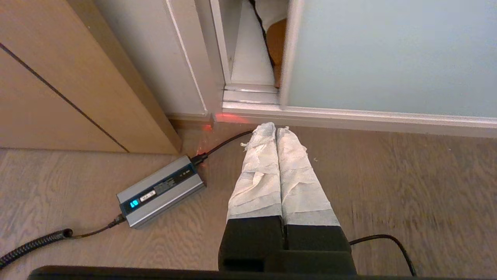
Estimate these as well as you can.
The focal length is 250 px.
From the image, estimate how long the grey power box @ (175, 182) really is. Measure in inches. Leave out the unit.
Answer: 8.4
